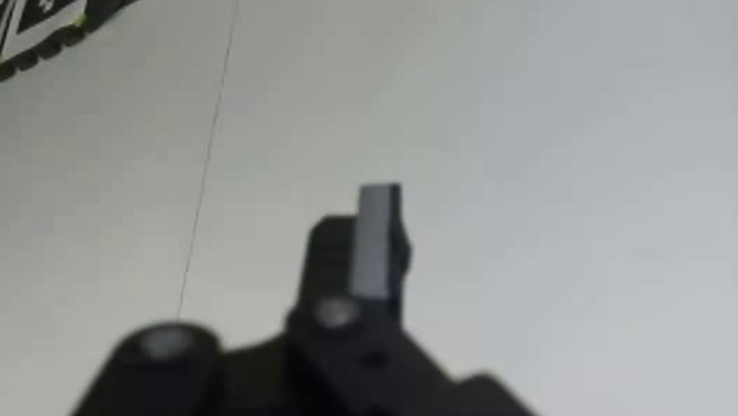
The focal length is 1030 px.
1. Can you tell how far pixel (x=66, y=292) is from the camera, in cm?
132.0 cm.
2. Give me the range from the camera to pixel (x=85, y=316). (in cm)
127.3 cm.
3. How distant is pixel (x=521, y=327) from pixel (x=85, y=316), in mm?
619 mm.
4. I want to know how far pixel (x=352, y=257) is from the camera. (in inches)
5.7 in.
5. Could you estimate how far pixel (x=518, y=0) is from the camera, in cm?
103.4 cm.
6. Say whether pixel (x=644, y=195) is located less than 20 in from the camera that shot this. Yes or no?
No.
